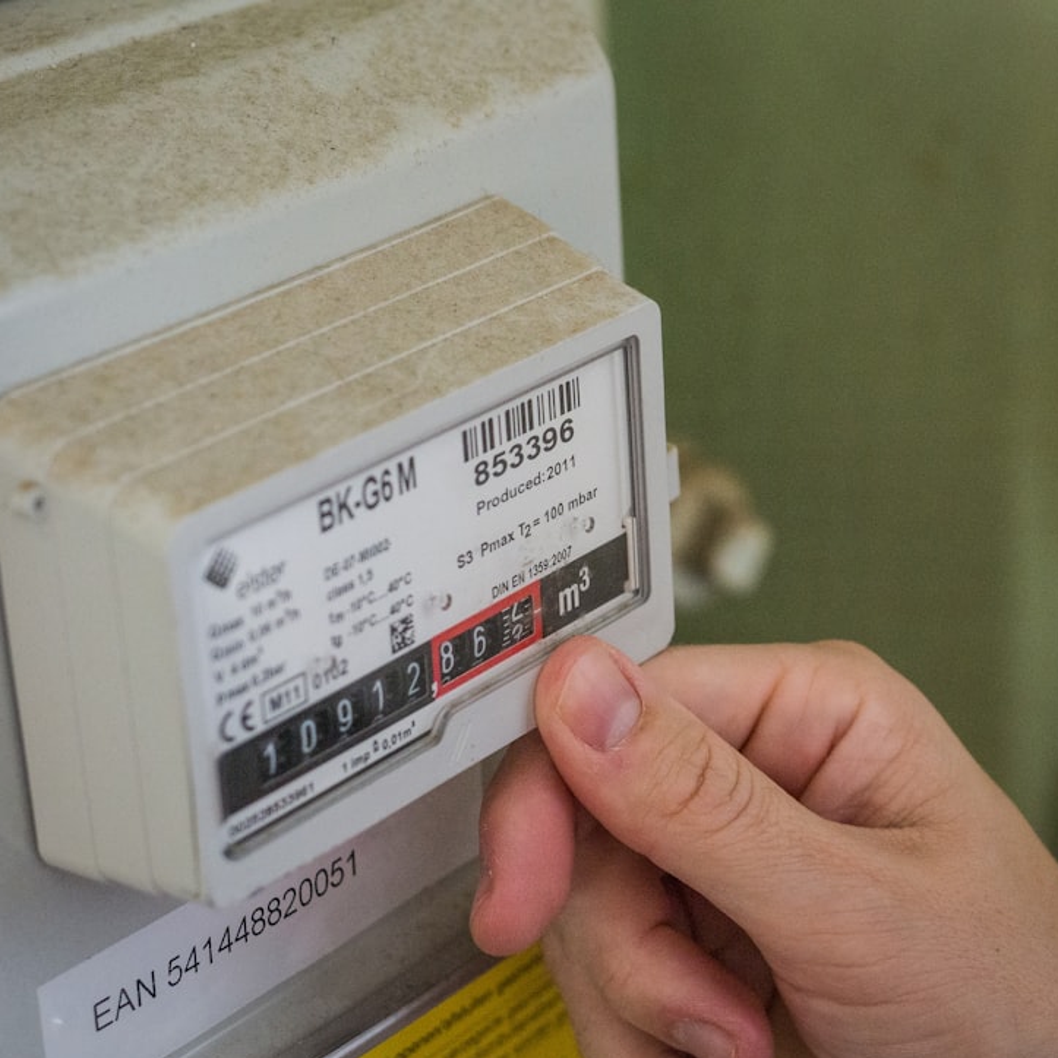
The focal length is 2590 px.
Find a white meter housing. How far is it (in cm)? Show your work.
Pixel: (322, 545)
Edge pixels: (29, 779), (644, 299)
Size in the image = sqrt((644 - 29)^2 + (779 - 299)^2) = 780 px
Actual size ≈ 13.0 cm
Distance from the camera = focal length * actual size / size in the image = 2590 * 13.0 / 780 = 43.2 cm
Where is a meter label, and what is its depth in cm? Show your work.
Pixel: (409, 590)
Edge pixels: (198, 752), (628, 419)
Size in the image = sqrt((628 - 198)^2 + (752 - 419)^2) = 544 px
Actual size ≈ 9.2 cm
Distance from the camera = focal length * actual size / size in the image = 2590 * 9.2 / 544 = 43.8 cm
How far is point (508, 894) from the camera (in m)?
0.510
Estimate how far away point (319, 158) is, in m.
0.463
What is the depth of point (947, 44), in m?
0.631
